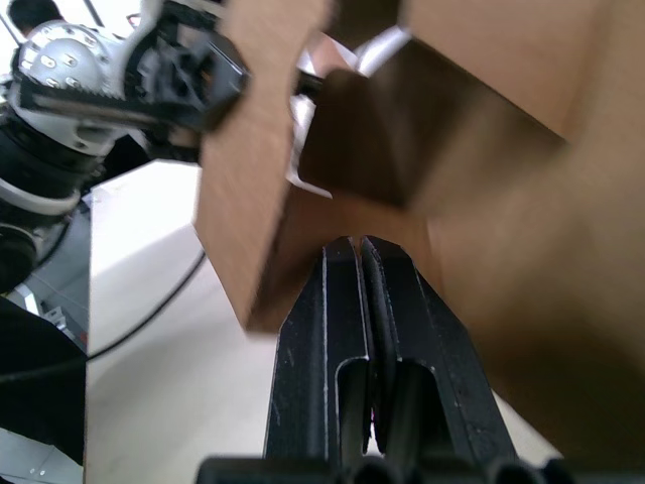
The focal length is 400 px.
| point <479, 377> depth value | 6.0 cm |
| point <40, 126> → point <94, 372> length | 19.4 cm |
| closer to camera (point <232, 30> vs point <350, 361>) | point <350, 361> |
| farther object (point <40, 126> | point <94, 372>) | point <94, 372> |
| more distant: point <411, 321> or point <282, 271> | point <282, 271> |
